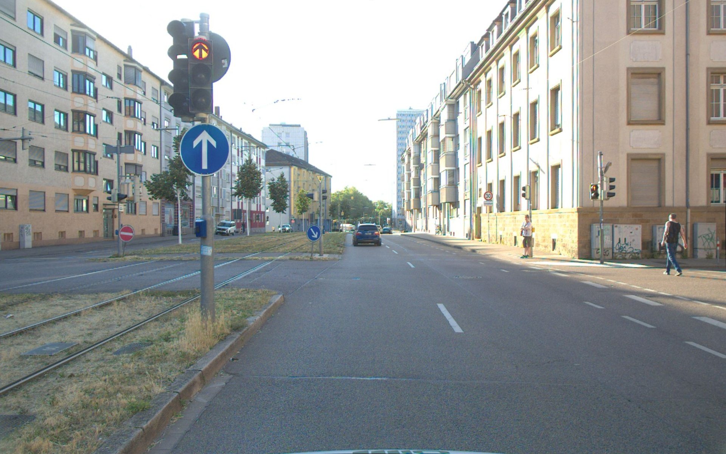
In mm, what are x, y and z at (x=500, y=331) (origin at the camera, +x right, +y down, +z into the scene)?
(1861, 1463, 8676)

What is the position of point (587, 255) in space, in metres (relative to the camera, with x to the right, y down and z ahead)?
(9.01, 1.26, 25.13)

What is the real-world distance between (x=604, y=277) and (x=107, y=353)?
538 inches

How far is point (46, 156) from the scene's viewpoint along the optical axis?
40.9 meters

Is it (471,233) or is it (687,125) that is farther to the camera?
(471,233)

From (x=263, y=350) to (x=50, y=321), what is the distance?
12.0 ft

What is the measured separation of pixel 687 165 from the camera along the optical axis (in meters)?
25.1

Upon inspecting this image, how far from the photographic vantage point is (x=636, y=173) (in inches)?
1002

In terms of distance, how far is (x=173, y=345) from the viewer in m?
6.84

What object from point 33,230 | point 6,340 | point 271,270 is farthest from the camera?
point 33,230

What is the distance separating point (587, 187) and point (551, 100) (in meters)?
5.31

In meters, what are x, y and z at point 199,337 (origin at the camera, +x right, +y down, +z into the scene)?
(-1.89, 1.21, 6.80)

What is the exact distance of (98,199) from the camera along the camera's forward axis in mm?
48910

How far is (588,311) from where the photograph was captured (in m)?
10.7

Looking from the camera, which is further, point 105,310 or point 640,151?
point 640,151

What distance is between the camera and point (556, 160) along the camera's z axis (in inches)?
1102

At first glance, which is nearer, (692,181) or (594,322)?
(594,322)

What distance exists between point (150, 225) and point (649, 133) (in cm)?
4889

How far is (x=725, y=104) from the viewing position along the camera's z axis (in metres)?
26.2

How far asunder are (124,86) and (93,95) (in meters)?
8.41

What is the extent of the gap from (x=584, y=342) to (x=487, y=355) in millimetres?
1556

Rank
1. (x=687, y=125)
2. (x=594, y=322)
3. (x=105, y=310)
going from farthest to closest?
(x=687, y=125) > (x=105, y=310) > (x=594, y=322)

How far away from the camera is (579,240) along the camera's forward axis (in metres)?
25.2
